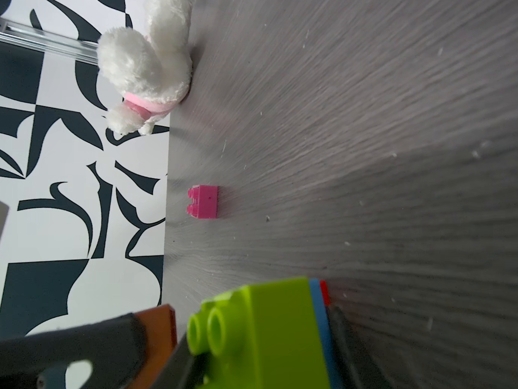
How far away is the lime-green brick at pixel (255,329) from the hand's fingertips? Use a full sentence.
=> Measured from the fingertips, the lime-green brick at pixel (255,329) is 35 millimetres away.
